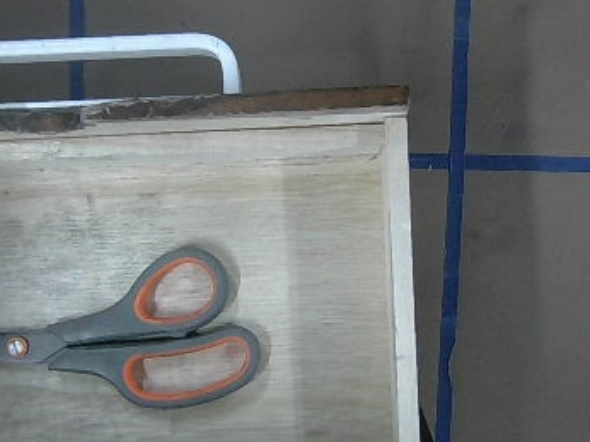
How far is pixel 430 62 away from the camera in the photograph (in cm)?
50.3

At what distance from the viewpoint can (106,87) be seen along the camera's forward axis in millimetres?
517

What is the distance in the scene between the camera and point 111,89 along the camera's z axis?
1.697 ft

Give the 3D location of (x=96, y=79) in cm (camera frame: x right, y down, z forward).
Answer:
(-12.6, -9.0, 51.8)

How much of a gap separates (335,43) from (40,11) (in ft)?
0.615

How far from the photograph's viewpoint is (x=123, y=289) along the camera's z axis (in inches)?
16.07

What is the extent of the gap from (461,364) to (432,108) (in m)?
0.168

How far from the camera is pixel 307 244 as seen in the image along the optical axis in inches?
15.78

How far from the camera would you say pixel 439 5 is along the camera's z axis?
1.640 ft

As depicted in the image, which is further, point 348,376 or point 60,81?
point 60,81

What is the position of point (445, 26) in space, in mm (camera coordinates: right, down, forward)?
(95, -122, 501)

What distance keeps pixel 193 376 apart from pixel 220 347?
2.1 cm

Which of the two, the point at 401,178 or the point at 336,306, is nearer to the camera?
the point at 401,178

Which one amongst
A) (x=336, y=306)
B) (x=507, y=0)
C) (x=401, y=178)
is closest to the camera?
(x=401, y=178)

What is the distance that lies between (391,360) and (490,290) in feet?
0.550

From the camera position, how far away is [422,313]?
514mm

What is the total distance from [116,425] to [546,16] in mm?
353

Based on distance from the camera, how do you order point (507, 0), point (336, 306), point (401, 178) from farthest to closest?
point (507, 0)
point (336, 306)
point (401, 178)

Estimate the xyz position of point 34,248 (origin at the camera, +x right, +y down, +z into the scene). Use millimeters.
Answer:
(-132, 14, 410)

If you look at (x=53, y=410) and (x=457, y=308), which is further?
(x=457, y=308)

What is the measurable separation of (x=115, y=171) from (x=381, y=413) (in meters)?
0.181

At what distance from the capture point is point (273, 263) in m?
0.402

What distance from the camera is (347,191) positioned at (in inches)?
15.69
